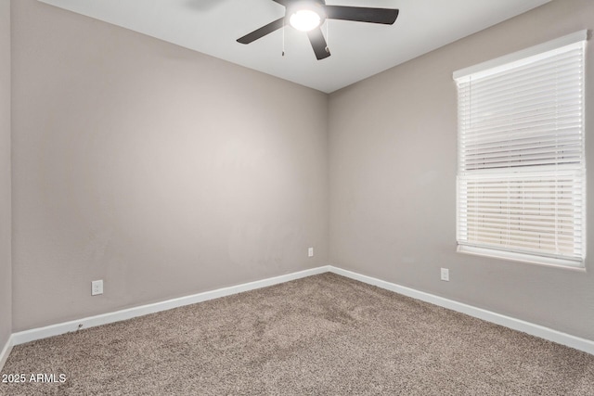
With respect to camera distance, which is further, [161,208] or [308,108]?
[308,108]

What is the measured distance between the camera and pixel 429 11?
2.24m

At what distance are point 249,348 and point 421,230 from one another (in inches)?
78.8

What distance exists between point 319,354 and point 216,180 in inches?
75.6

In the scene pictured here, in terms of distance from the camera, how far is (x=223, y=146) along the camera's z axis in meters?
3.09

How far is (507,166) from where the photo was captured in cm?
240

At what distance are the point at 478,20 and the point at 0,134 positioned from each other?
139 inches

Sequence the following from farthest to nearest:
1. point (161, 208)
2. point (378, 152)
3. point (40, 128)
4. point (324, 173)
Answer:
point (324, 173) → point (378, 152) → point (161, 208) → point (40, 128)

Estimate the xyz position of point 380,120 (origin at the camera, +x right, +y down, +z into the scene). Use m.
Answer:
(0.97, -0.90, 3.36)

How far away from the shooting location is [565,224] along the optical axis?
2094 millimetres

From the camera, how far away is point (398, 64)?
10.3 feet

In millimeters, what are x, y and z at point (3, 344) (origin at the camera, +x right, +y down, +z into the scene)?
(-1868, 932, 1850)

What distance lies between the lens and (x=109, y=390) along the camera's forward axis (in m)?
1.59

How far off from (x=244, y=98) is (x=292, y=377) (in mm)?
2719

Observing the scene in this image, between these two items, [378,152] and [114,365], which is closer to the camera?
[114,365]

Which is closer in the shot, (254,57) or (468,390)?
(468,390)

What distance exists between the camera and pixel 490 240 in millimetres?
2506

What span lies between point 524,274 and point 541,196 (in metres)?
0.62

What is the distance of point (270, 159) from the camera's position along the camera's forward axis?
3486 mm

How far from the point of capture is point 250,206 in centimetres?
330

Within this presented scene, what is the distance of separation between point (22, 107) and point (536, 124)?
12.5ft

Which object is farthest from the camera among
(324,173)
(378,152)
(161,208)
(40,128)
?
(324,173)

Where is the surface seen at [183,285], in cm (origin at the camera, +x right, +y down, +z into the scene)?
(-111, 85, 283)
